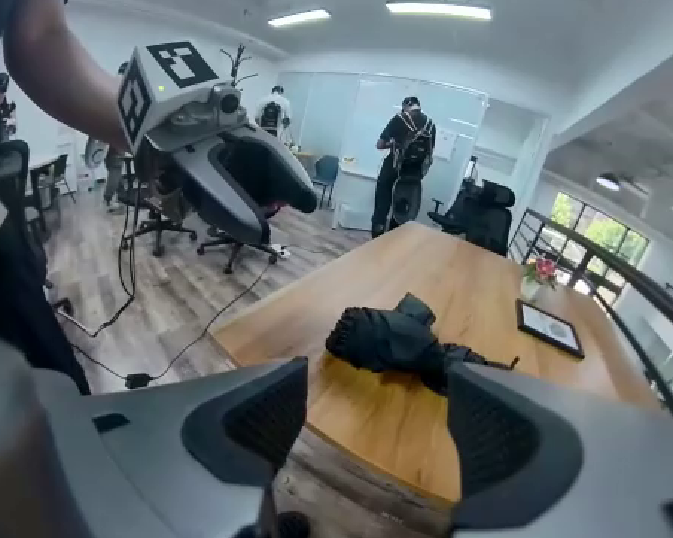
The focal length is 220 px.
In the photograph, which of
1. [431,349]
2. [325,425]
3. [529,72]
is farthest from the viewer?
[529,72]

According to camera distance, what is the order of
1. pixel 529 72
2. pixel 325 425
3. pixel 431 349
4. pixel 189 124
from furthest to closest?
1. pixel 529 72
2. pixel 431 349
3. pixel 325 425
4. pixel 189 124

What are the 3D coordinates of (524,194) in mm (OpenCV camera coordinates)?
(2569, -1022, 2340)

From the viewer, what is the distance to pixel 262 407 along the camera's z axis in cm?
7.2

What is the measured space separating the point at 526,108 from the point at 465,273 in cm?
321.4

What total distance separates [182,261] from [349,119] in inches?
127.65

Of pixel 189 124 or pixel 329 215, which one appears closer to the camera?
pixel 189 124

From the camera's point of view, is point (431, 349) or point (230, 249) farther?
point (230, 249)

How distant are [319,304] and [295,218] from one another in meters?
2.652

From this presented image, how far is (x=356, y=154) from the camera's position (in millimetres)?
3393

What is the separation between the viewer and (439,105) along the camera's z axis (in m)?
2.592

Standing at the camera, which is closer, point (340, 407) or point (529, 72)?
point (340, 407)

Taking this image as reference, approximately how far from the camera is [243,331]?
343mm

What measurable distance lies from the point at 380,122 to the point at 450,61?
1.418 metres

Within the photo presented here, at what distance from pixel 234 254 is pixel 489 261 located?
1.704 m

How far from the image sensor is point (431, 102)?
263.7 cm

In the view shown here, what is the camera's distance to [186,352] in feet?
3.481

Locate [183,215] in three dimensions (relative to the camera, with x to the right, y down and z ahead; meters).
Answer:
(-0.159, -0.052, 0.213)

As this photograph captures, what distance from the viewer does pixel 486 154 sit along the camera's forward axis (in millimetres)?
2802

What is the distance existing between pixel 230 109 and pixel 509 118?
3.909 m

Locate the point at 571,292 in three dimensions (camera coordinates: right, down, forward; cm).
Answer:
(95.5, 11.8, 62.9)

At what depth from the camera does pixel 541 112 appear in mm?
1787

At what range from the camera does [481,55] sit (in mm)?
1904
